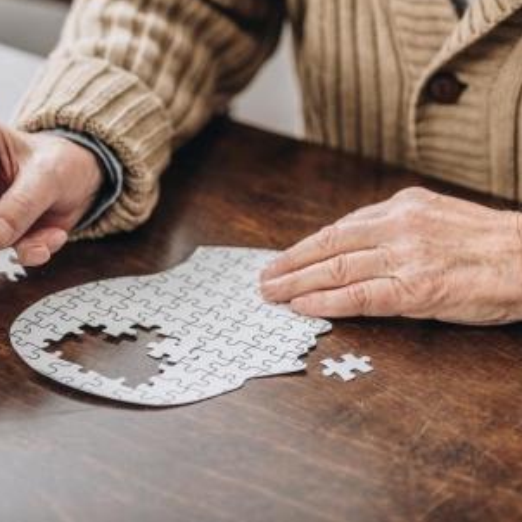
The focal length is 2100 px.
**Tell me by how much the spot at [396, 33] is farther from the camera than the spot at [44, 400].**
0.37 m.

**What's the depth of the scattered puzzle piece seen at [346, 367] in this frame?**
1.29 m.

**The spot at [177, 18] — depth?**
1.66 m.

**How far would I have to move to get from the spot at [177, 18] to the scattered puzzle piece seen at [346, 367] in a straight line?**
0.45 m.

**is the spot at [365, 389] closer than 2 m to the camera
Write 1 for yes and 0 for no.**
1

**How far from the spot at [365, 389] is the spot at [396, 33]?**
0.44 m.

